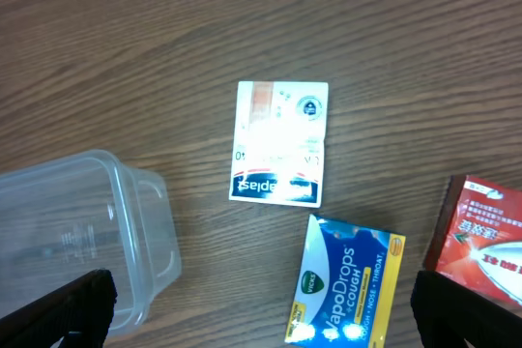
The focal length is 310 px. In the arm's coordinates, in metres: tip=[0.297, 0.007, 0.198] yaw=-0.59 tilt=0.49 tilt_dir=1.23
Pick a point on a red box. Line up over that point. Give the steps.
Red box: at (495, 225)
Spot straight below the gripper: (288, 219)
Gap right in the image ≈ 0.167 m
Gap up in the image ≈ 0.001 m
Image right, in the arm's axes = (cos(yaw), sin(yaw)) = (cos(-0.59), sin(-0.59)) = (0.831, -0.556)
Image up, in the arm's axes = (-sin(yaw), cos(yaw)) = (0.556, 0.831)
Move = gap right × image right + gap up × image up = 0.167 × (0.831, -0.556) + 0.001 × (0.556, 0.831) = (0.139, -0.092) m
New position = tip + move = (0.297, 0.007) + (0.139, -0.092) = (0.436, -0.085) m
Distance to move = √(0.139² + (-0.092)²) = 0.167 m
Already lined up (within 0.02 m)? 0.167 ≥ 0.02, so no
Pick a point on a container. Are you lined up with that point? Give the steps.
Container: at (61, 218)
Spot straight below the gripper: (288, 219)
Gap right in the image ≈ -0.247 m
Gap up in the image ≈ -0.004 m
Image right, in the arm's axes = (cos(yaw), sin(yaw)) = (cos(-0.59), sin(-0.59)) = (0.831, -0.556)
Image up, in the arm's axes = (-sin(yaw), cos(yaw)) = (0.556, 0.831)
Move = gap right × image right + gap up × image up = -0.247 × (0.831, -0.556) + (-0.004) × (0.556, 0.831) = (-0.207, 0.134) m
New position = tip + move = (0.297, 0.007) + (-0.207, 0.134) = (0.090, 0.141) m
Distance to move = √((-0.207)² + 0.134²) = 0.247 m
Lined up (within 0.02 m)? 0.247 ≥ 0.02, so no
